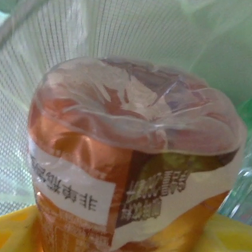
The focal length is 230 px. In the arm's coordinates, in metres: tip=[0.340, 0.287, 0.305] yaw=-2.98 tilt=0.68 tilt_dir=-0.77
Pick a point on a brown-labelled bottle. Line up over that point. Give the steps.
Brown-labelled bottle: pixel (134, 170)
Going straight down, the gripper lands at: (112, 217)
Error right in the image: about 0.022 m
Error up in the image: about 0.023 m
Image right, in the arm's axes = (cos(yaw), sin(yaw)) = (cos(-2.98), sin(-2.98)) = (-0.987, -0.161)
Image up, in the arm's axes = (-sin(yaw), cos(yaw)) = (0.161, -0.987)
Move = error right * image right + error up * image up = 0.022 * (-0.987, -0.161) + 0.023 * (0.161, -0.987) = (-0.018, -0.026) m
New position = tip + move = (0.340, 0.287) + (-0.018, -0.026) = (0.322, 0.261) m
Length of the move = sqrt((-0.018)^2 + (-0.026)^2) = 0.032 m
Lined up already (within 0.02 m)? 0.032 >= 0.02, so no
